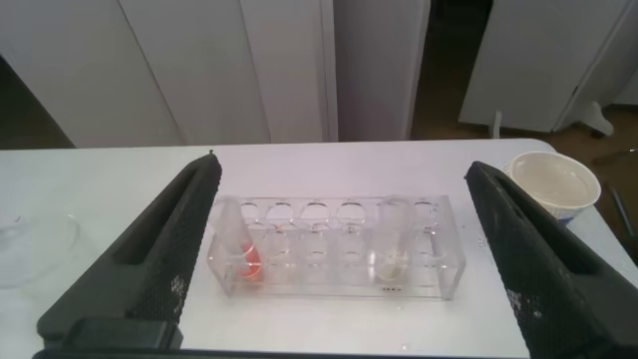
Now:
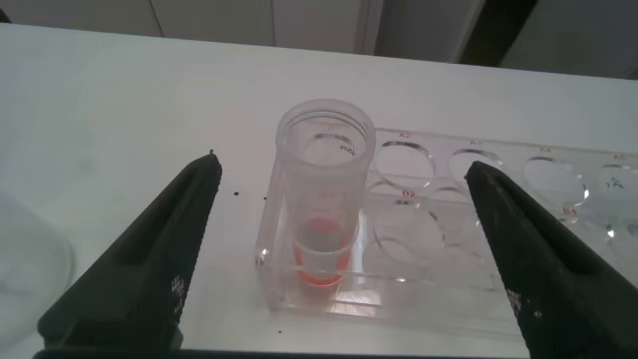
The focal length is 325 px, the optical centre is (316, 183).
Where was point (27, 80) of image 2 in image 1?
[96, 182]
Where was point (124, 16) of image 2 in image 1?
[145, 108]
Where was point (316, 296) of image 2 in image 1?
[251, 283]
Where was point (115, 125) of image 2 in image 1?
[146, 203]
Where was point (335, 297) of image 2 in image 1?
[260, 282]
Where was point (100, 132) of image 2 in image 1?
[138, 208]
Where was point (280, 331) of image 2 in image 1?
[232, 301]
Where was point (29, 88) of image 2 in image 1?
[97, 187]
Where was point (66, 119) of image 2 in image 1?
[119, 203]
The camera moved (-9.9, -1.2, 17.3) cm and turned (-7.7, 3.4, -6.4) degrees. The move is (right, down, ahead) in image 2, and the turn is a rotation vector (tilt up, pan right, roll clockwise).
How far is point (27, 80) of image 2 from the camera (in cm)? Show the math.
Same point in image 1: (96, 182)
Lens distortion: small
Corrected for the turn = (96, 182) rotated by (7.7, -3.4, 6.4) degrees = (67, 110)
Disparity in x = 67 - 27 = 40 px
Pixels from centre = 67 - 316 = -249 px
Depth = (focal length × move right - pixels from centre × move ahead) / disparity = (325 × (-9.9) - (-249) × 17.3) / 40 = (-3217.5 - (-4307.7)) / 40 = 1090.2 / 40 = 27.3 cm
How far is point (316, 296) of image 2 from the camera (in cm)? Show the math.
Same point in image 1: (251, 283)
Lens distortion: small
Corrected for the turn = (251, 283) rotated by (7.7, -3.4, 6.4) degrees = (225, 229)
Disparity in x = 225 - 316 = -91 px
Pixels from centre = 225 - 316 = -91 px
Depth = (focal length × move right - pixels from centre × move ahead) / disparity = (325 × (-9.9) - (-91) × 17.3) / (-91) = (-3217.5 - (-1574.3)) / (-91) = -1643.2 / (-91) = 18.1 cm
